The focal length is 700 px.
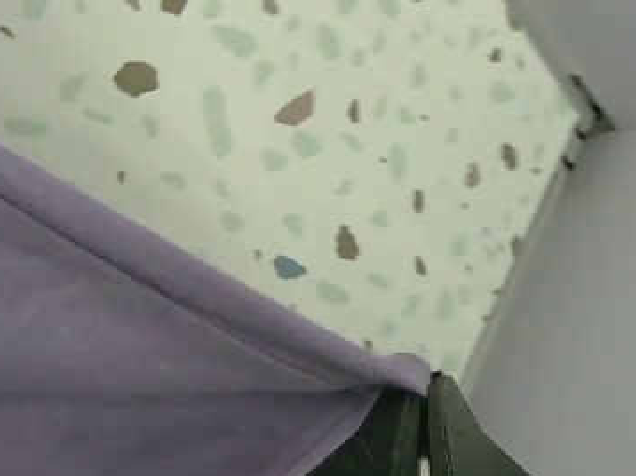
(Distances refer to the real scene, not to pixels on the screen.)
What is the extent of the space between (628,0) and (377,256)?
0.238 meters

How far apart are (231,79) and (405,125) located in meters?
0.110

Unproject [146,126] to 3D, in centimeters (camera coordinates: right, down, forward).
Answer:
(-7.2, -4.7, 31.9)

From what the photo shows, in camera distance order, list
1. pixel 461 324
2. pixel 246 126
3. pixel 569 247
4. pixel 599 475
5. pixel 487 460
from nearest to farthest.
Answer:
1. pixel 487 460
2. pixel 246 126
3. pixel 599 475
4. pixel 461 324
5. pixel 569 247

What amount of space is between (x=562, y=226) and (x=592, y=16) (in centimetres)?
15.2

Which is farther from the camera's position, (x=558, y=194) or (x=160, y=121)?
(x=558, y=194)

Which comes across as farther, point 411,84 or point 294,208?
point 411,84

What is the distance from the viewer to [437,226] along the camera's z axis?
42.0 cm

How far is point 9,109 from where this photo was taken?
0.948ft

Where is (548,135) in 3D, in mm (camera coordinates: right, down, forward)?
(162, -73, 485)

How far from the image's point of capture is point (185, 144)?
1.080ft

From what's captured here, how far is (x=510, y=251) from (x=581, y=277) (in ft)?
0.217

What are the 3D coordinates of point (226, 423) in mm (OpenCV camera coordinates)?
(-19, 39, 147)

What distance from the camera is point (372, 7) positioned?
39.3cm

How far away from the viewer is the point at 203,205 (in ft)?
1.095

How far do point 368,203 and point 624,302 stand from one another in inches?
7.67

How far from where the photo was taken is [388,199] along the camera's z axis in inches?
15.66

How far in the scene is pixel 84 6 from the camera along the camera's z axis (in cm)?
30.6

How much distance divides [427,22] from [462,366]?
8.24 inches

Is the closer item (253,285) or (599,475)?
(253,285)

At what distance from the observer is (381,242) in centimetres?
39.4

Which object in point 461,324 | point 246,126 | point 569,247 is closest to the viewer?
point 246,126

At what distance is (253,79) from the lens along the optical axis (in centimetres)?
34.9
